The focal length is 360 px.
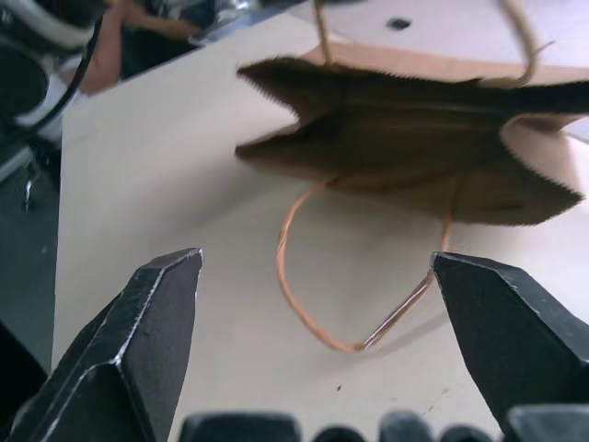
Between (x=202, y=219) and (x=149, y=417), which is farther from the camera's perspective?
(x=202, y=219)

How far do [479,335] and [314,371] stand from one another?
0.113m

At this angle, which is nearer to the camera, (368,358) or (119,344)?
(119,344)

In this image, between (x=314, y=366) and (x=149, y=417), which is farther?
(x=314, y=366)

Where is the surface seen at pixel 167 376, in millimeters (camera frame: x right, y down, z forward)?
(-24, 30, 71)

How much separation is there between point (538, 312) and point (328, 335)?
134 millimetres

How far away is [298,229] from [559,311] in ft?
0.597

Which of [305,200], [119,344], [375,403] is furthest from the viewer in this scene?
[305,200]

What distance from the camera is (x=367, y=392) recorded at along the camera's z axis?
0.166 m

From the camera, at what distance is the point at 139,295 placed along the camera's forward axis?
0.068m

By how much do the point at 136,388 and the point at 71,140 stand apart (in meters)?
0.457

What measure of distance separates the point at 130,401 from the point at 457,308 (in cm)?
7.5

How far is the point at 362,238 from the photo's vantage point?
22.4 centimetres

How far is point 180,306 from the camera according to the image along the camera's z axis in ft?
0.270

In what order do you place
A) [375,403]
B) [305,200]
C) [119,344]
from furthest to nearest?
[305,200]
[375,403]
[119,344]

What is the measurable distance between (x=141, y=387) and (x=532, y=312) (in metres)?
0.070

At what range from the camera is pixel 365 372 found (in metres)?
0.172

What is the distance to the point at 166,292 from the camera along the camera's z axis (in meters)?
0.074

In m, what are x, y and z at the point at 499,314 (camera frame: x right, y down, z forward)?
(0.042, 0.019, 0.074)

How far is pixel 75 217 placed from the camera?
32.0 cm

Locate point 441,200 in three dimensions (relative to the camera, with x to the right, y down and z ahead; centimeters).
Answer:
(8.9, -1.2, 21.4)

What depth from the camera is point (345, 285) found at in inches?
8.09

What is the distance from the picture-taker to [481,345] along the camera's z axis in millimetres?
80
